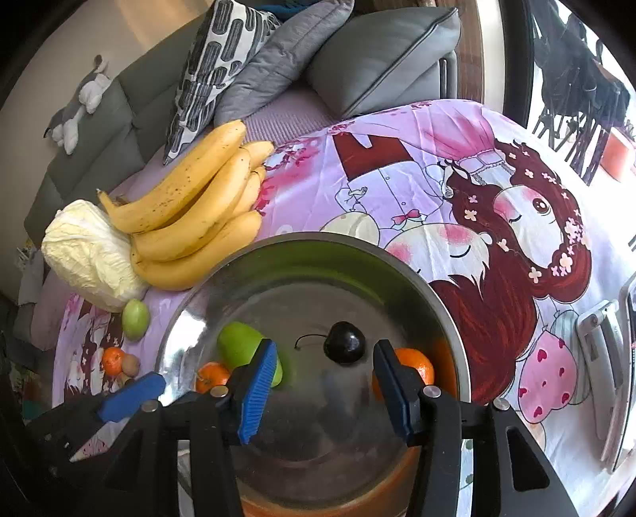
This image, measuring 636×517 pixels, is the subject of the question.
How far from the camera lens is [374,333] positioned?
16.5cm

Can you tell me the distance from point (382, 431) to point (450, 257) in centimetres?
13.5

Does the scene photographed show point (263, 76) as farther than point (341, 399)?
Yes

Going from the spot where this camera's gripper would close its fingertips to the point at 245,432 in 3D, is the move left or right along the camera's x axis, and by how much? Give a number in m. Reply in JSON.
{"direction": "left", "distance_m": 0.026}

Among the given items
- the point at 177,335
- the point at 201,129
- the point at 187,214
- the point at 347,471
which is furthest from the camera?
the point at 201,129

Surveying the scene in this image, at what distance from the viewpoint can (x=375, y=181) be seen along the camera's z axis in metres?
0.24

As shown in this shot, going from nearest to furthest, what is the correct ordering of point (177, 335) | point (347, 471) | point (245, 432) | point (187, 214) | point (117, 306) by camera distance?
1. point (245, 432)
2. point (347, 471)
3. point (177, 335)
4. point (187, 214)
5. point (117, 306)

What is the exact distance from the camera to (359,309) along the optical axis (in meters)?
0.18

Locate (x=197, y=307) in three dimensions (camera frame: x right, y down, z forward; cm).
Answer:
(-11.0, 2.4, 19.5)

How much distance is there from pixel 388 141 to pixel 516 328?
0.830ft

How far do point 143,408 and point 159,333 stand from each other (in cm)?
20.6

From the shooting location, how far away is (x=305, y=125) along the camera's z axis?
14.07 inches

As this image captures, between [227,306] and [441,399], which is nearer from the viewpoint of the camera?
[441,399]

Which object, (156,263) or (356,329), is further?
(156,263)

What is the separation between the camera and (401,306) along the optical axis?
0.15m

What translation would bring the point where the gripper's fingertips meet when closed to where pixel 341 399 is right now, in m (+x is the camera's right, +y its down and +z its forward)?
(0.012, 0.044, 0.024)

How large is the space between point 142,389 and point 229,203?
0.18 metres

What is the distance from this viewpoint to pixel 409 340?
0.15 metres

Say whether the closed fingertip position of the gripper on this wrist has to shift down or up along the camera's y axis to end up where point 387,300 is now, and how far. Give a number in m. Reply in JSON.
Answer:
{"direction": "up", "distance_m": 0.023}

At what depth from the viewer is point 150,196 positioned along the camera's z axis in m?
0.19

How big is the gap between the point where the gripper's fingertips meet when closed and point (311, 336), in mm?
53

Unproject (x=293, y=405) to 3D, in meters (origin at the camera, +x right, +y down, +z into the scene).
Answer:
(-0.021, 0.090, 0.159)

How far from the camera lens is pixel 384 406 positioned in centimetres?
14.2

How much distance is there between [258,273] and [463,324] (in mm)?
165

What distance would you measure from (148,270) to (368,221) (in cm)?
24.4

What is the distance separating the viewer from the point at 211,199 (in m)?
0.21

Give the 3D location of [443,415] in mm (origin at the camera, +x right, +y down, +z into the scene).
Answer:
(39, 43, 62)
